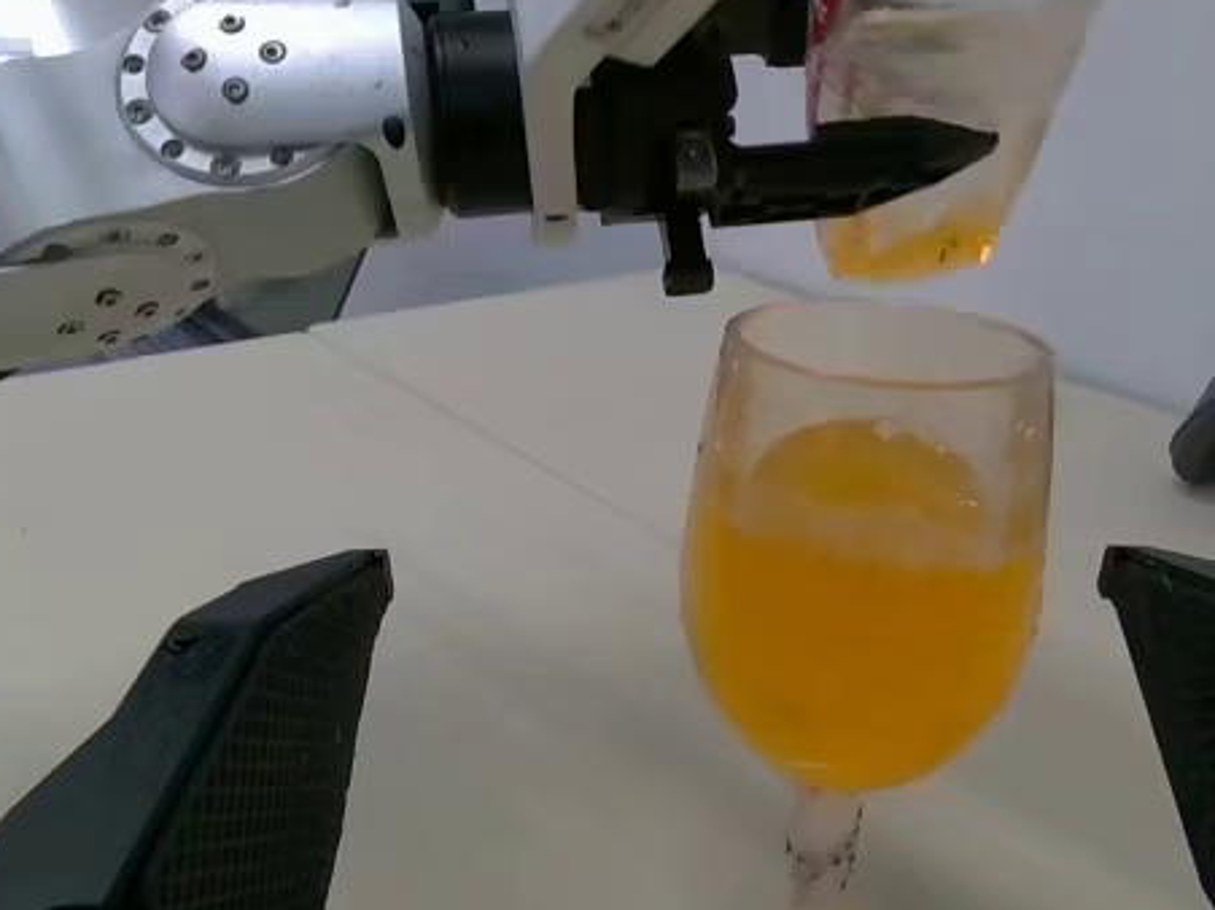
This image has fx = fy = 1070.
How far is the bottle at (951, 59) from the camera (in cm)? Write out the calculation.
True size ≈ 6.1 cm
Opposite edges: (809, 59), (1078, 59)
Size in the image = 1078 - 809 = 269 px
Distance = focal length · true size / size in the image = 1070 · 6.1 / 269 = 24.3 cm
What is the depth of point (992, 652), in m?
0.185
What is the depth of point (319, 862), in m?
0.082
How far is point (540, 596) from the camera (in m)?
0.431
